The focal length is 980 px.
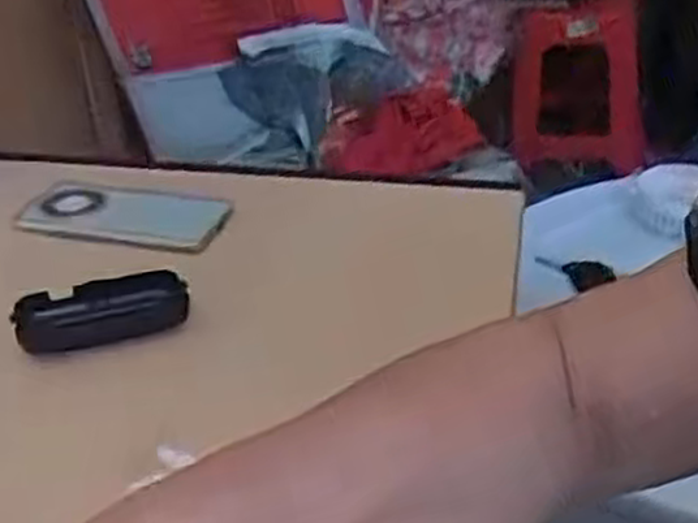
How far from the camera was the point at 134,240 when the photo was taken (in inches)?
30.32

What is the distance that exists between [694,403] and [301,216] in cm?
49.1

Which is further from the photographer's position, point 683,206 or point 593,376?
point 683,206

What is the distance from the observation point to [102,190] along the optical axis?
2.781 ft

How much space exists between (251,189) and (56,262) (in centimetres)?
18.0

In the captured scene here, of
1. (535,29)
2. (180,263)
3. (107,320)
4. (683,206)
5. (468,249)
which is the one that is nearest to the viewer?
(107,320)

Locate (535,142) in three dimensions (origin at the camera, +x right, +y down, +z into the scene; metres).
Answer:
(0.500, -0.319, 2.600)

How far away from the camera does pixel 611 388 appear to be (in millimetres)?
379

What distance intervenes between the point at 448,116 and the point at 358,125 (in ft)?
0.447

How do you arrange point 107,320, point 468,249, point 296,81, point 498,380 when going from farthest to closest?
point 296,81
point 468,249
point 107,320
point 498,380

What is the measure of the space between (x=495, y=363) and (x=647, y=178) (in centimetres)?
70.8

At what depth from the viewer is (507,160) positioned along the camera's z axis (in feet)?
4.710

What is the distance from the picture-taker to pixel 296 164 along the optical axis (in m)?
1.494

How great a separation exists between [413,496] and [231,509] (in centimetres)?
8.4

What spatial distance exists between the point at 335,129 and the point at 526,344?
3.496 feet

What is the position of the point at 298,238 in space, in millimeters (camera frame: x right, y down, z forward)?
(-41, -19, 810)

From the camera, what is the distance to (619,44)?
2789mm

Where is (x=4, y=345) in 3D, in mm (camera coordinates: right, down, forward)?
(-257, 63, 739)

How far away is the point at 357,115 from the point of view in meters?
1.479

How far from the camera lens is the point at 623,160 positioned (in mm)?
2837

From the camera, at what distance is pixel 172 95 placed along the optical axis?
4.583 feet

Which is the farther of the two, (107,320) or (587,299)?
(107,320)
